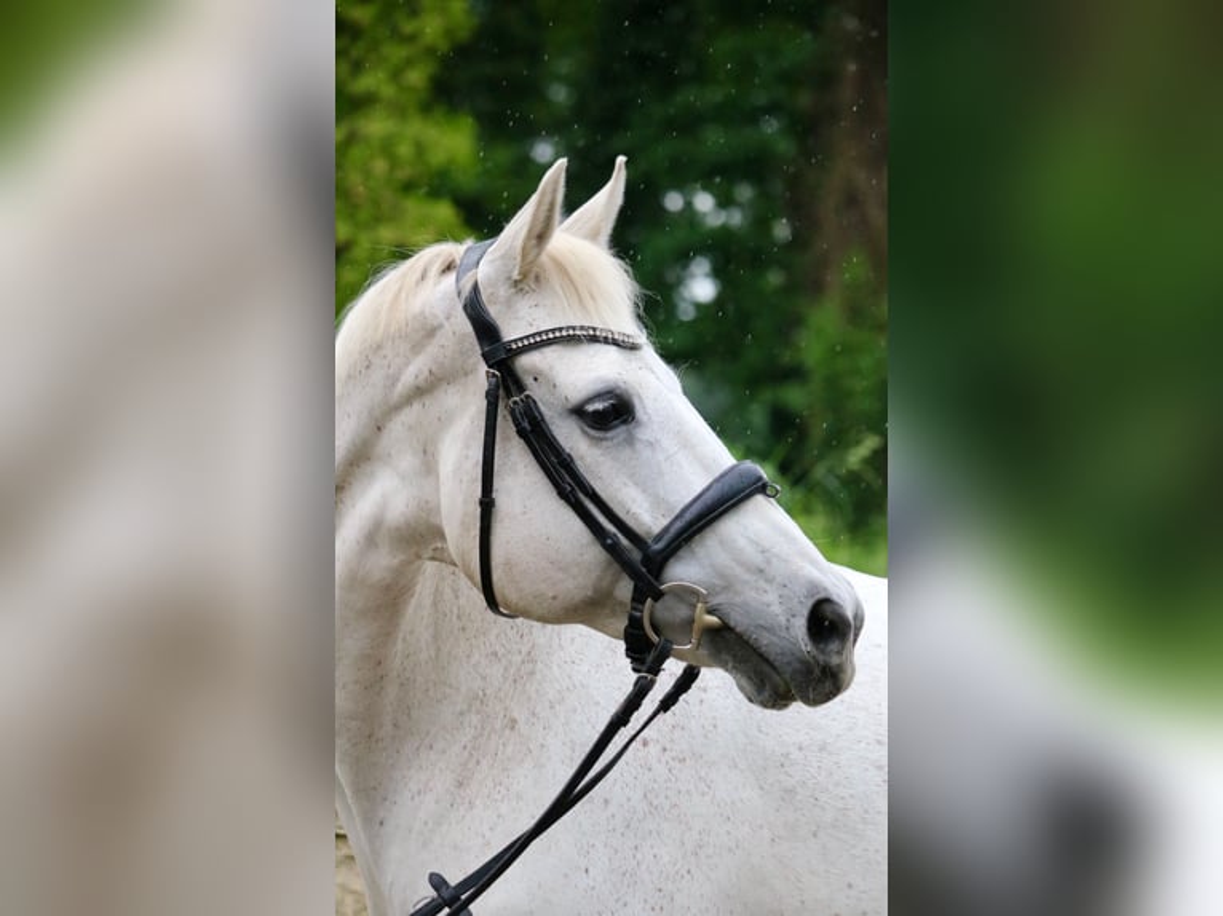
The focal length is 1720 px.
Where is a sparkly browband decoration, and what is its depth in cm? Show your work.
Location: (564, 337)
Endpoints: (484, 353), (639, 337)
Size in the image = √((639 - 484)² + (353 - 337)²) = 156 px
True size ≈ 16.9 cm
Depth = focal length · true size / size in the image = 1720 · 16.9 / 156 = 186.3 cm
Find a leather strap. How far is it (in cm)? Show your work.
Location: (487, 490)
Endpoints: (490, 369), (490, 608)
Size in the image = 608 - 369 = 239 px
True size ≈ 26.2 cm
Depth = focal length · true size / size in the image = 1720 · 26.2 / 239 = 188.6 cm
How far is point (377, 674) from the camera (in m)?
2.037
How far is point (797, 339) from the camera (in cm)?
231.9
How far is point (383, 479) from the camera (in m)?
1.986
